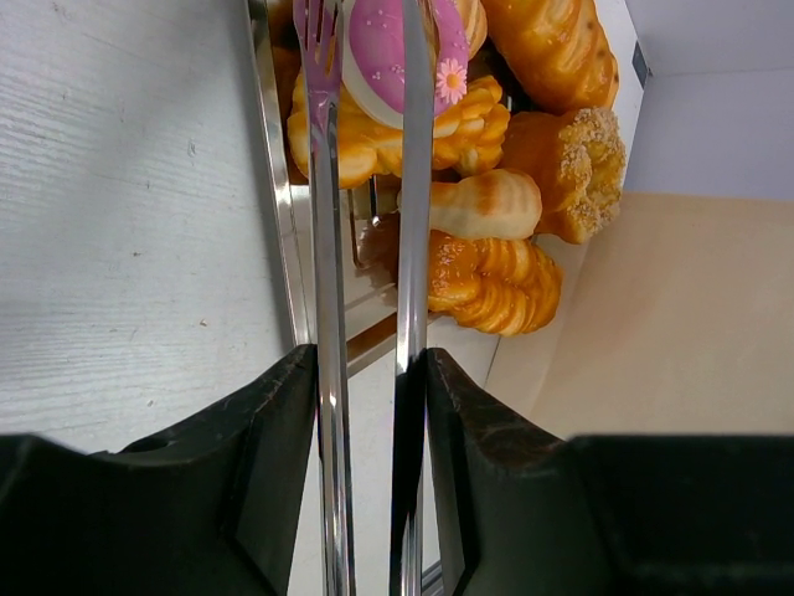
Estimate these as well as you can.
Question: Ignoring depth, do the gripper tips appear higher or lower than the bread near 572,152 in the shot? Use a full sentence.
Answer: In the shot, the gripper tips appear lower than the bread near 572,152.

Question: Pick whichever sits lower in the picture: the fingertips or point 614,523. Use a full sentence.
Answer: Point 614,523 is lower in the picture.

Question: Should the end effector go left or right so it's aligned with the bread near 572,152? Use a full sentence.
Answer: With the gripper as reference, the bread near 572,152 sits to the right.

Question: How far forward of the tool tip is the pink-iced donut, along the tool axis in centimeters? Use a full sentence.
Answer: Ignoring sideways offset, the pink-iced donut is ahead of the fingertips along the approach axis by 14 centimetres.

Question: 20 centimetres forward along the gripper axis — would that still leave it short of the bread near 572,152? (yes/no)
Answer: yes

